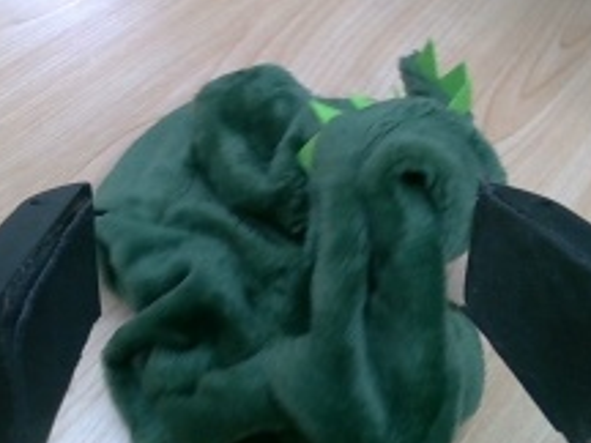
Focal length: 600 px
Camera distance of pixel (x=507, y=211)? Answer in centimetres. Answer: 9.3 centimetres from the camera.
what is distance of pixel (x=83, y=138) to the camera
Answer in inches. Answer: Roughly 10.3 inches.
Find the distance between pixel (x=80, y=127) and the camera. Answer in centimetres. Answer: 26.4 centimetres, roughly.
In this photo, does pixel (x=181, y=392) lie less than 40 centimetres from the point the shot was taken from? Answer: Yes
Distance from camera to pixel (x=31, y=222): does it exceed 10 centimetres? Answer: No
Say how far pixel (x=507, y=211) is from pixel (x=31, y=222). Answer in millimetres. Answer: I get 70 millimetres.
